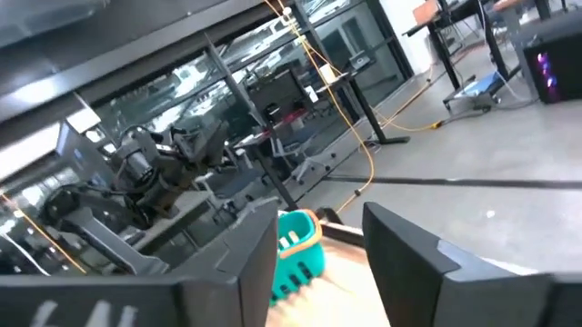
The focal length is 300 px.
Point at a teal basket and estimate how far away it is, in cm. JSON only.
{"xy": [300, 267], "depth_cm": 57.0}
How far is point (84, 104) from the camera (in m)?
2.958
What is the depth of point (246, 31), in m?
3.819
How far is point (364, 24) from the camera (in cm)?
470.6
